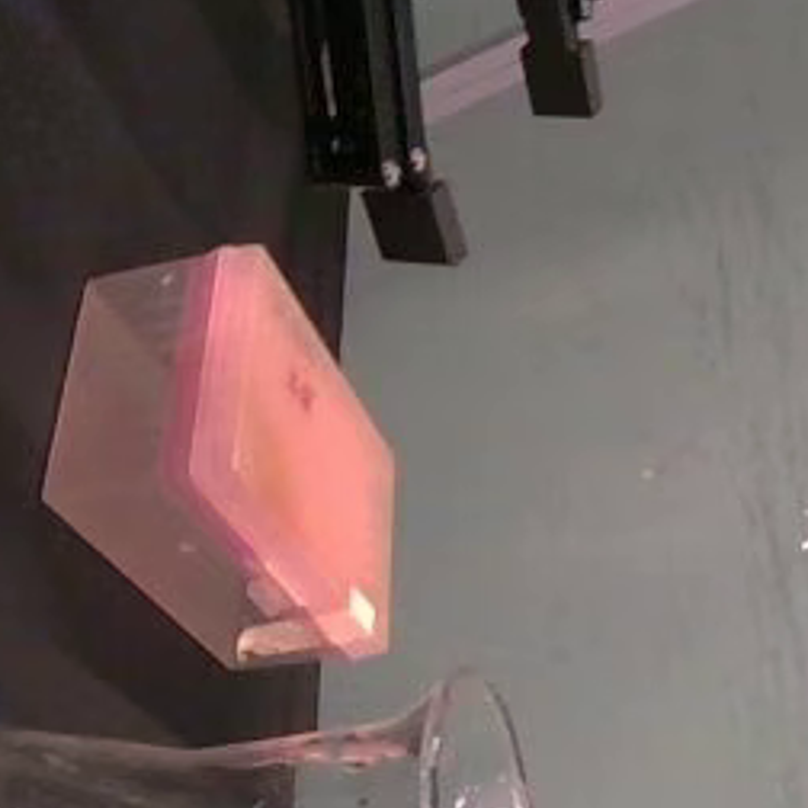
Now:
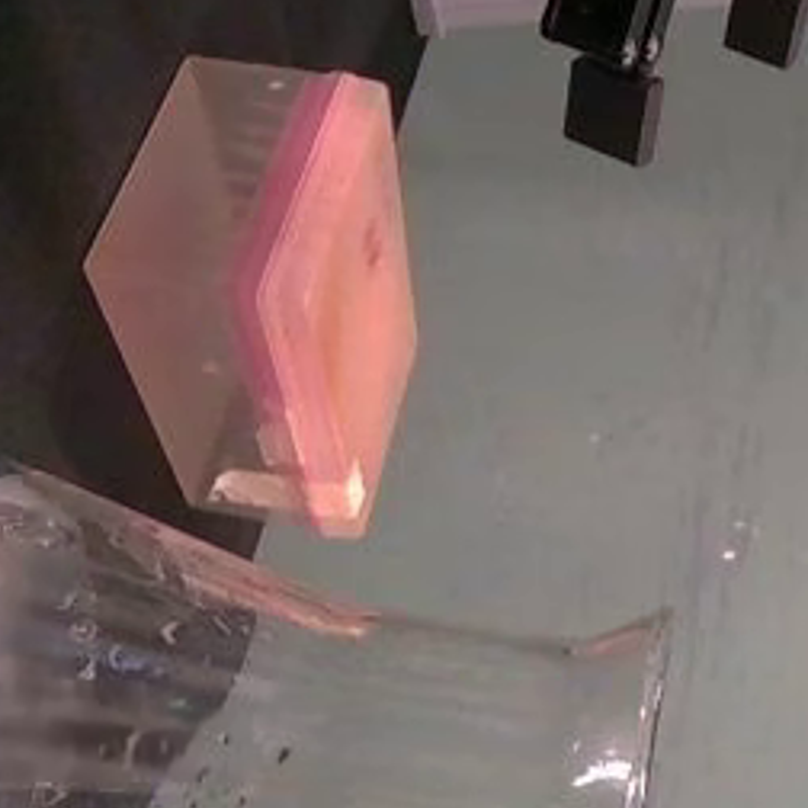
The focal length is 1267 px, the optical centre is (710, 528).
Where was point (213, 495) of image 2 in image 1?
[242, 655]
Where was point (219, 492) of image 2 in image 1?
[246, 650]
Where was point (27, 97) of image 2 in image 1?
out of view
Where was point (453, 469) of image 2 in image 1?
[526, 546]
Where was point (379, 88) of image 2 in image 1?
[257, 250]
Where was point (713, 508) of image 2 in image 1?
[778, 504]
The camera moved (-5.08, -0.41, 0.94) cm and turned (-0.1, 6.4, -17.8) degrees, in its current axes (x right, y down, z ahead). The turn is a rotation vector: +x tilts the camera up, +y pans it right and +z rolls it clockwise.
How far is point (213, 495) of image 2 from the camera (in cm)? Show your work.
Match in image 1: (242, 655)
Lens distortion: small
Without the rotation = (242, 655) rotated by (0.1, -6.4, 17.8) degrees = (58, 480)
Parallax in x = 58 − 213 = -155 px
Pixels from centre = 58 − 710 = -652 px
Depth = (focal length × move right − pixels from centre × move ahead) / parallax = (1267 × (-5.08) − (-652) × 0.94) / (-155) = (-6436.36 − (-612.88)) / (-155) = -5823.48 / (-155) = 37.6 cm
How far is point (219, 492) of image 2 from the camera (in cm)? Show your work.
Match in image 1: (246, 650)
Lens distortion: small
Without the rotation = (246, 650) rotated by (0.1, -6.4, 17.8) degrees = (64, 476)
Parallax in x = 64 − 219 = -155 px
Pixels from centre = 64 − 710 = -646 px
Depth = (focal length × move right − pixels from centre × move ahead) / parallax = (1267 × (-5.08) − (-646) × 0.94) / (-155) = (-6436.36 − (-607.24)) / (-155) = -5829.12 / (-155) = 37.6 cm
